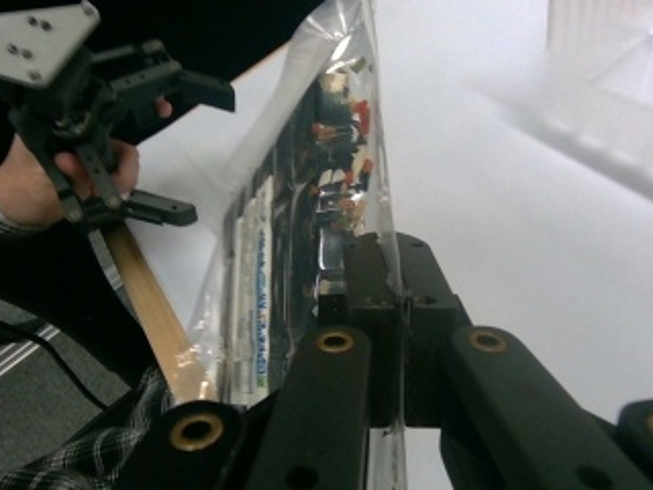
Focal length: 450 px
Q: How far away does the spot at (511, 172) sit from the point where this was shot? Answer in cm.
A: 31.2 centimetres
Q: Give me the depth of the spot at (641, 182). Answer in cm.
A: 27.5 centimetres
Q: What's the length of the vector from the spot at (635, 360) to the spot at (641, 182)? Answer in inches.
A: 4.7 inches
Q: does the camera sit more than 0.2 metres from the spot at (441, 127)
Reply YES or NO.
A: YES
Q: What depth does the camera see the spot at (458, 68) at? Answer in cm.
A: 39.0 centimetres
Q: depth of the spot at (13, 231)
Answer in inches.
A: 13.1 inches
